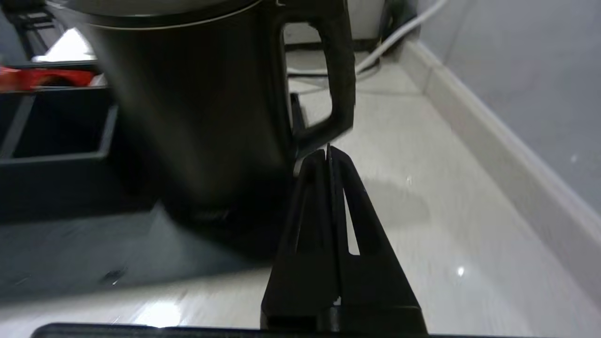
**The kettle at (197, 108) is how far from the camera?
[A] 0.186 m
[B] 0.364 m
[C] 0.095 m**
[A] 0.186 m

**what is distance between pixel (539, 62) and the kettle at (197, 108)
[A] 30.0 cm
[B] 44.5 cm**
[A] 30.0 cm

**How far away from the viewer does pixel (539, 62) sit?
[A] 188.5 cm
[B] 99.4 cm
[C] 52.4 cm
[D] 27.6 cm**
[D] 27.6 cm

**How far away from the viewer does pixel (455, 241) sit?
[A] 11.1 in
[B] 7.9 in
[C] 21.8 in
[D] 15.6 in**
[A] 11.1 in

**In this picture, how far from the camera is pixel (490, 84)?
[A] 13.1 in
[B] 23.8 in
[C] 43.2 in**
[A] 13.1 in

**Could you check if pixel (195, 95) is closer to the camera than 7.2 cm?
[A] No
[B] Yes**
[A] No

